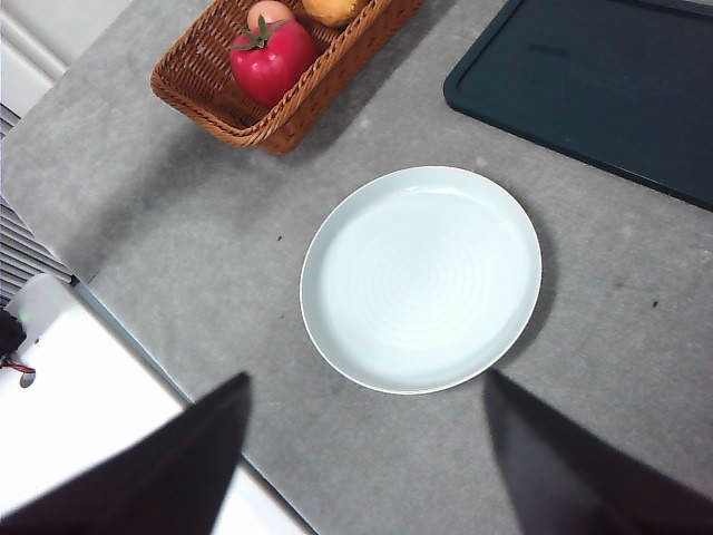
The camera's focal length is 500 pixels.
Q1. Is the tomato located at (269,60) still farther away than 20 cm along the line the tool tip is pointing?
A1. yes

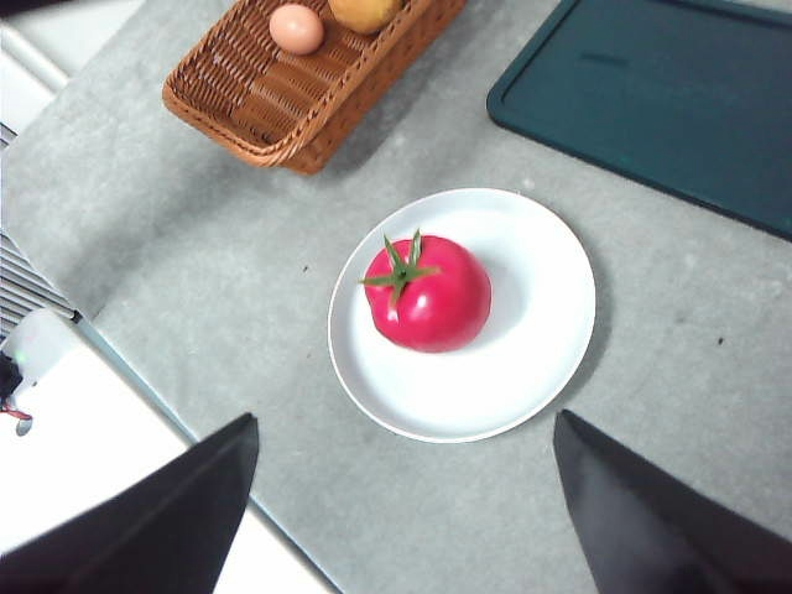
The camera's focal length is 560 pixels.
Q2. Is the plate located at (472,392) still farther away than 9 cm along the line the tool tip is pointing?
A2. yes

